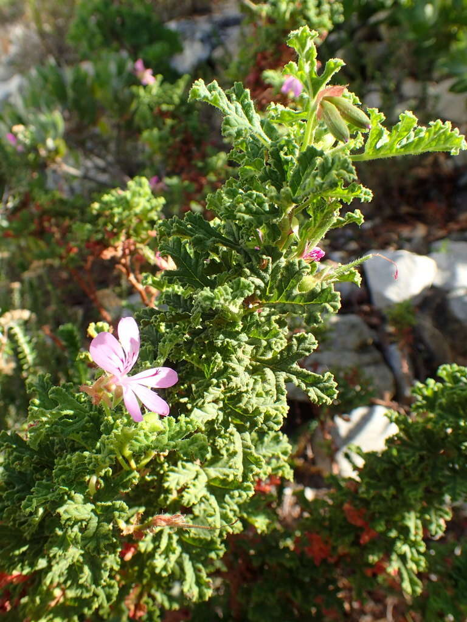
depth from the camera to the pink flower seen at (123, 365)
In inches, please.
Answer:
Depth: 8.4 in.
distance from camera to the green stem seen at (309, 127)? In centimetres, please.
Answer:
21.3 cm or so.
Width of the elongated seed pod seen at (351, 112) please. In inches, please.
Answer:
About 0.2 in, judging by the image.
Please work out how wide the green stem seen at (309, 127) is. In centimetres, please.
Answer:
I'd say 0.3 cm.
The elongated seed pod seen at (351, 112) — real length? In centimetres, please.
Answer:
1.7 cm, roughly.
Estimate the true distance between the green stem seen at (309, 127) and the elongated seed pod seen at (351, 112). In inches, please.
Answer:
About 0.6 in, straight-line.
